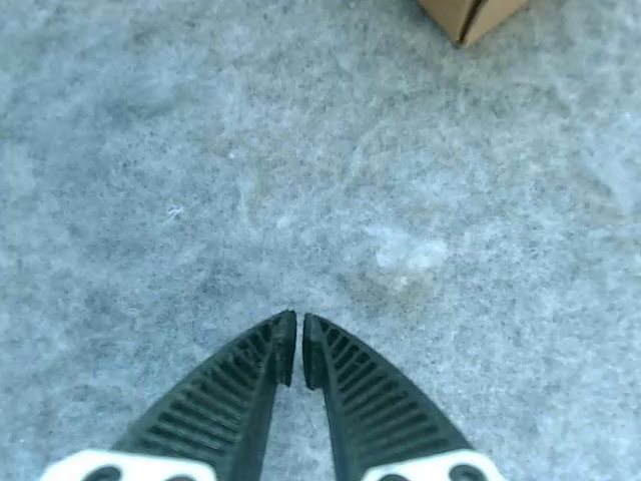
Give me the depth of point (46, 92). In cm, please. Digits only.
15.4
How far away does point (109, 106) sit from the point where this was shot? In cm, please. Digits only.
15.2
What's the camera depth reading for point (189, 37)? In cm, please. Digits only.
15.4
Depth estimate for point (297, 35), please. In cm, please. Digits only.
15.2
distance from camera to point (545, 74)? In cm, please. Digits only.
14.5
how far away is point (392, 106) from the camera in this shot
In cm, please. Digits only.
14.6
Between point (46, 92) and point (450, 114), how far is it? In cm, please. Digits only.
13.6
